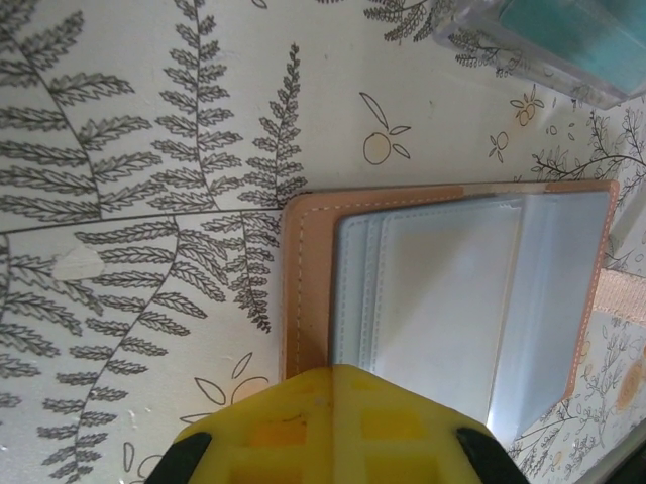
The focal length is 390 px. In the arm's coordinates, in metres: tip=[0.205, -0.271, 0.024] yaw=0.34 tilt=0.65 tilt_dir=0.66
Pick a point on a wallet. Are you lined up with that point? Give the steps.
Wallet: pixel (451, 291)
Going straight down, the gripper lands at: (310, 367)
Gap right in the picture ≈ 0.040 m
Gap up in the picture ≈ 0.015 m
Picture right, in the arm's axes = (cos(yaw), sin(yaw)) = (cos(0.34), sin(0.34)) = (0.943, 0.333)
Picture up, in the arm's axes = (-sin(yaw), cos(yaw)) = (-0.333, 0.943)
Move = gap right × picture right + gap up × picture up = 0.040 × (0.943, 0.333) + 0.015 × (-0.333, 0.943) = (0.033, 0.027) m
Target = tip + move = (0.205, -0.271) + (0.033, 0.027) = (0.238, -0.244) m
Distance to move = √(0.033² + 0.027²) = 0.043 m
Lined up (within 0.02 m)? 0.043 ≥ 0.02, so no
